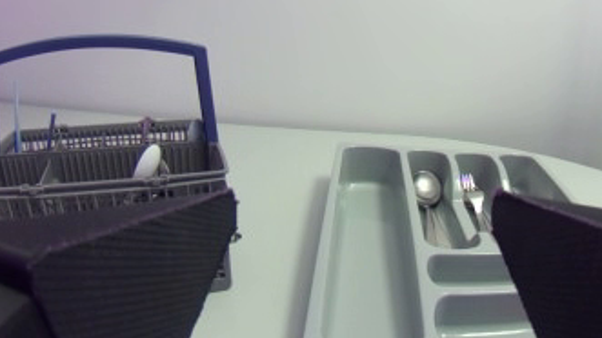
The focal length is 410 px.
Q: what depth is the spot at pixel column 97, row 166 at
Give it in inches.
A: ~13.0 in
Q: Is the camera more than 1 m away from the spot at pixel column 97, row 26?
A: Nope
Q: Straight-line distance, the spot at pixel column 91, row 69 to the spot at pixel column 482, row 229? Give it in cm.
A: ~83.0 cm
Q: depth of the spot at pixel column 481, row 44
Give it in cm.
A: ~72.5 cm
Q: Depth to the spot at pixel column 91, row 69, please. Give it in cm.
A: ~82.8 cm
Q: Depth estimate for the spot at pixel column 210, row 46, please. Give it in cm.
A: ~78.1 cm
